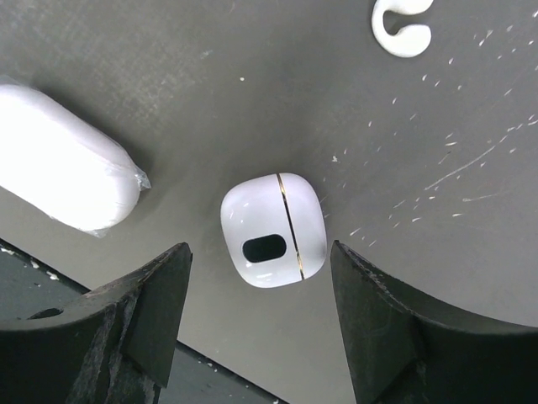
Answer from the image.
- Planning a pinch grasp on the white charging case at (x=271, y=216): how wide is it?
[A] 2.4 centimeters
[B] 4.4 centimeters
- [B]
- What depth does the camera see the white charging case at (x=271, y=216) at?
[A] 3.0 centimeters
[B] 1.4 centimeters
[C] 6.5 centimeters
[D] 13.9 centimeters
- [D]
